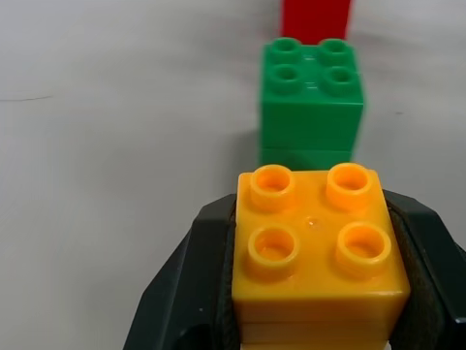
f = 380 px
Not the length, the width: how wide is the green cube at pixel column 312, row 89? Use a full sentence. To fit around the green cube at pixel column 312, row 89, the fingers should spread 1.1 inches.
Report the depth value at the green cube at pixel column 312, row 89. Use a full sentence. The distance from the camera to the green cube at pixel column 312, row 89 is 4.4 inches.
